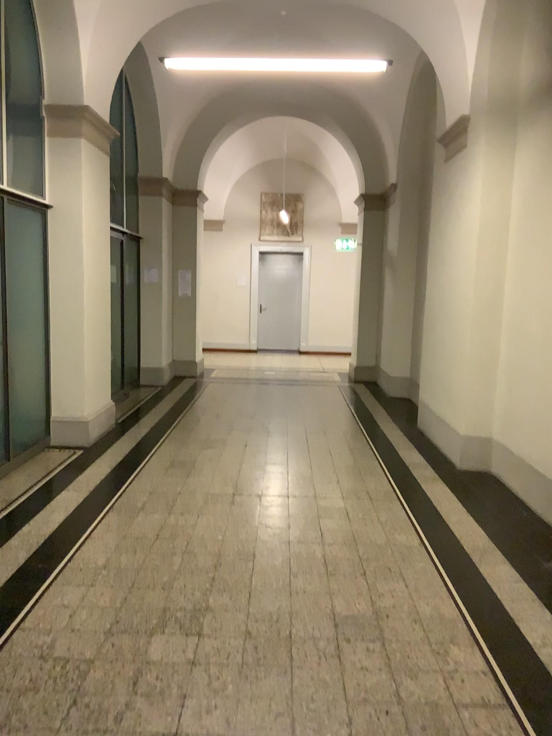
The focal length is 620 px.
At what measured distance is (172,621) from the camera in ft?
9.12

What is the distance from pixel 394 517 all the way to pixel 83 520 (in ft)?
6.58

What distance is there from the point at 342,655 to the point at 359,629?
22 cm

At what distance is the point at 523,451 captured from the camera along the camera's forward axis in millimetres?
4625

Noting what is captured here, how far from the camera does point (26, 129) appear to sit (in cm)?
489

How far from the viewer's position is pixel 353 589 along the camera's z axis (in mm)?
3109

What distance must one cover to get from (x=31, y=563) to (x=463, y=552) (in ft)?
7.93

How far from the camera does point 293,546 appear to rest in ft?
11.8

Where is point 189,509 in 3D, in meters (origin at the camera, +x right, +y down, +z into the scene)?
(-0.57, 1.00, 4.12)

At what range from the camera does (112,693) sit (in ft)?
7.48

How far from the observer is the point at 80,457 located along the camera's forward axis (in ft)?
16.3

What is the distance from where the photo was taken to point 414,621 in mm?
2842

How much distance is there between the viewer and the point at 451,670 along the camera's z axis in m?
2.48

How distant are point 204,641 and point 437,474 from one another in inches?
111

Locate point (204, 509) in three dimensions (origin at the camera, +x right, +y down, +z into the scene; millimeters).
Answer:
(-474, 999, 4125)

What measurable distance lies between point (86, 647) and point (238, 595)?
0.76 metres

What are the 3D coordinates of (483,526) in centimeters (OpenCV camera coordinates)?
(135, 108, 398)
